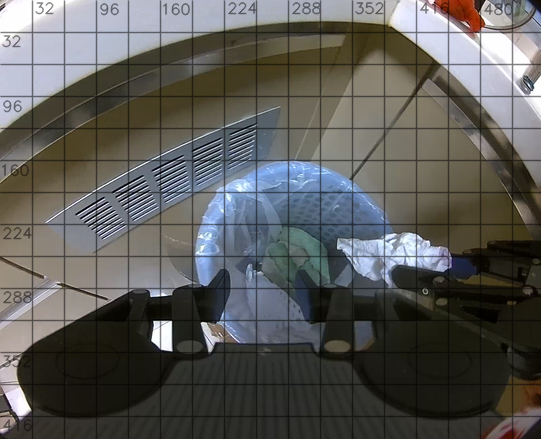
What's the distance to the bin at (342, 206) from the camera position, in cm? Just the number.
33.9
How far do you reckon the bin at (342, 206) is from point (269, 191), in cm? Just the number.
10.5
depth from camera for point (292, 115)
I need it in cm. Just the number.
24.3
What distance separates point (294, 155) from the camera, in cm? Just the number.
33.2
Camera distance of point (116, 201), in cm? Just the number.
18.2
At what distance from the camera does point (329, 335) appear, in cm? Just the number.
6.5
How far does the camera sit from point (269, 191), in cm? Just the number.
31.9
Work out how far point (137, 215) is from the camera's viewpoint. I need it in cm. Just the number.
21.8
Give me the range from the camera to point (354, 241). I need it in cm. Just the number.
19.8
